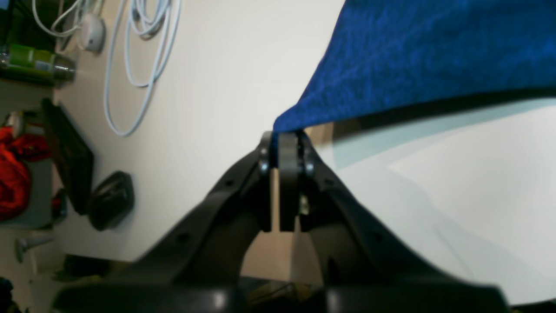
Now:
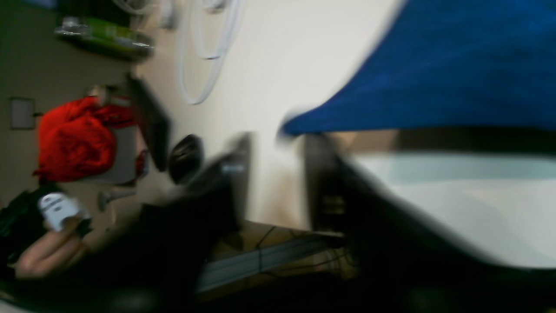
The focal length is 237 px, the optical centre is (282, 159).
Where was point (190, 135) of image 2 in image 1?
[117, 172]
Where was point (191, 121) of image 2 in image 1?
[118, 154]
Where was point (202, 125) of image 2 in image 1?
[132, 160]
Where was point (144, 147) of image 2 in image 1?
[61, 185]
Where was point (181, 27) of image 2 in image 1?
[106, 50]
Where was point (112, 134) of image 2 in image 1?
[27, 170]
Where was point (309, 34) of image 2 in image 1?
[245, 66]
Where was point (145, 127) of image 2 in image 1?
[60, 162]
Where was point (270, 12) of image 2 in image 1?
[204, 41]
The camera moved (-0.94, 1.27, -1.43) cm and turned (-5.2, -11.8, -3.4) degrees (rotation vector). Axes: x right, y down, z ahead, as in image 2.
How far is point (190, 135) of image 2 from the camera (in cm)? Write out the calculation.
Match in image 1: (117, 172)
Lens distortion: small
Corrected for the turn = (117, 172) rotated by (5.2, 11.8, 3.4) degrees = (181, 143)
Disparity in x = 181 - 190 = -9 px, too small to triangulate
Depth ≈ 37.0 cm
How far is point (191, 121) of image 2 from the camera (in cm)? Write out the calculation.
Match in image 1: (118, 154)
Lens distortion: small
Corrected for the turn = (118, 154) rotated by (5.2, 11.8, 3.4) degrees = (182, 127)
Disparity in x = 182 - 191 = -9 px, too small to triangulate
Depth ≈ 40.8 cm
